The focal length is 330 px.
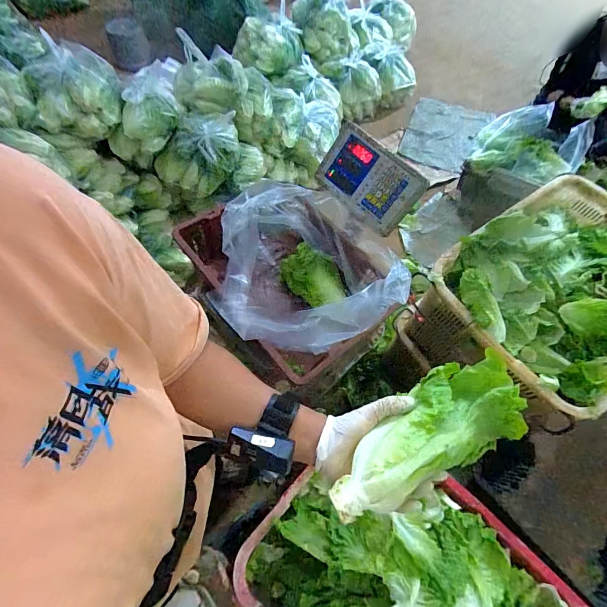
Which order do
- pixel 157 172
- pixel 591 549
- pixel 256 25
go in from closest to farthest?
pixel 591 549
pixel 157 172
pixel 256 25

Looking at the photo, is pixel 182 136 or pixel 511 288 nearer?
pixel 511 288

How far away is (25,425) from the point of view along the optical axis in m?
0.181

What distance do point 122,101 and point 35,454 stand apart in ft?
4.408

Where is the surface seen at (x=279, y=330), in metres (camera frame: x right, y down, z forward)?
(-0.043, 0.049, 0.599)

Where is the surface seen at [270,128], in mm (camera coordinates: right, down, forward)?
(-159, -845, 1607)

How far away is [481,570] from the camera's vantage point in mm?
630

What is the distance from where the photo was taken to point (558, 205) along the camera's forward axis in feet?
3.418

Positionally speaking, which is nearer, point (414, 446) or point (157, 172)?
point (414, 446)

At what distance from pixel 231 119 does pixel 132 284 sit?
1335mm

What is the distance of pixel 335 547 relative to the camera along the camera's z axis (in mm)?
654

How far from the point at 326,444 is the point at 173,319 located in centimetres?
21.0

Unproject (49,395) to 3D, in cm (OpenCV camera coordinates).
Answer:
(-14.6, 5.3, 19.3)

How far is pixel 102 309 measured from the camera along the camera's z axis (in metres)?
0.223

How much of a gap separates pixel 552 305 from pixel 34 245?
0.943m

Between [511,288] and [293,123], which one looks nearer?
[511,288]

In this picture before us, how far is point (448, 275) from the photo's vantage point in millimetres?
879

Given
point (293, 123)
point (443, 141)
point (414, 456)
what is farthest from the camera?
point (443, 141)

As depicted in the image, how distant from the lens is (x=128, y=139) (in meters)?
1.245

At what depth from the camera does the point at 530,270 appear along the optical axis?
824mm

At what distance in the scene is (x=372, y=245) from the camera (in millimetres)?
743

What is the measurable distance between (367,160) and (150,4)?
2272 millimetres

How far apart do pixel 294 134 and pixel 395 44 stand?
1347 mm
